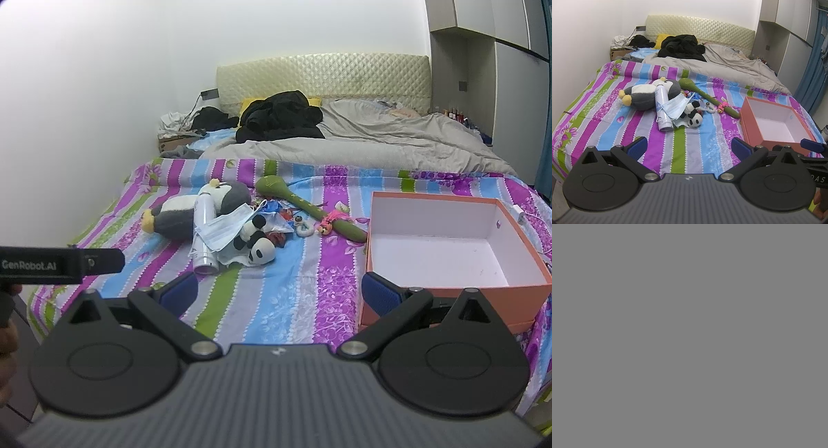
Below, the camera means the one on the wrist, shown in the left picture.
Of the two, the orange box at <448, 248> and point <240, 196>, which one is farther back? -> point <240, 196>
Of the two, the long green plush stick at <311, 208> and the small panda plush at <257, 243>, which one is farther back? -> the long green plush stick
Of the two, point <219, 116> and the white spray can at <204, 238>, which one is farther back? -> point <219, 116>
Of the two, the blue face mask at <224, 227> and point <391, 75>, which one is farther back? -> point <391, 75>
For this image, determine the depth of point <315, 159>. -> roughly 88.8cm
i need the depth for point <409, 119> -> roughly 115.4cm
